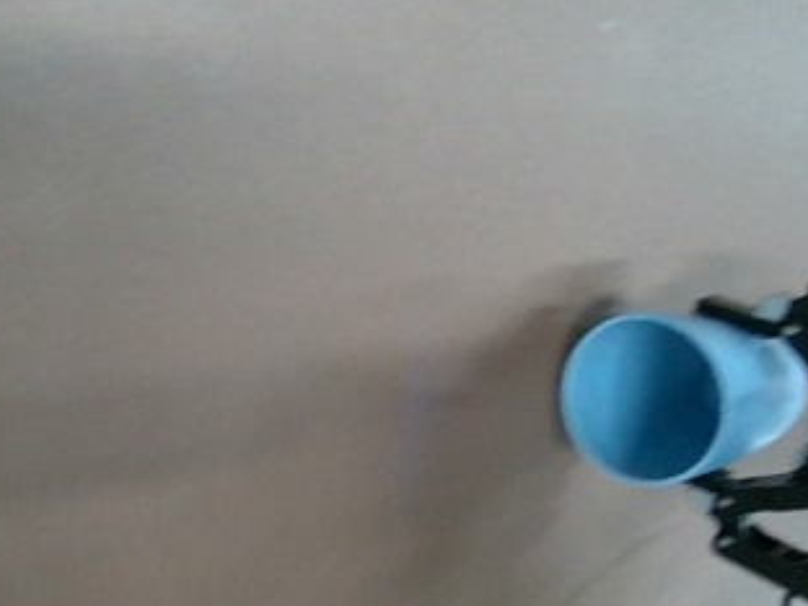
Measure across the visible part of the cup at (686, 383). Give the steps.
Real size ≈ 7.7 cm
Endpoints: (686, 314), (686, 482)
Size in the image = 482 - 314 = 168 px
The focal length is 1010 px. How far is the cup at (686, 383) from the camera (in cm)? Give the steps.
Distance = focal length * real size / size in the image = 1010 * 7.7 / 168 = 46.3 cm
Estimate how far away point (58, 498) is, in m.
0.325
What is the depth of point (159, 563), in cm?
36.0
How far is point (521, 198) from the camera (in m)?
0.418
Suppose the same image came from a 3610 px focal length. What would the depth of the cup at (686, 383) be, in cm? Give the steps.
Distance = focal length * real size / size in the image = 3610 * 7.7 / 168 = 165.5 cm
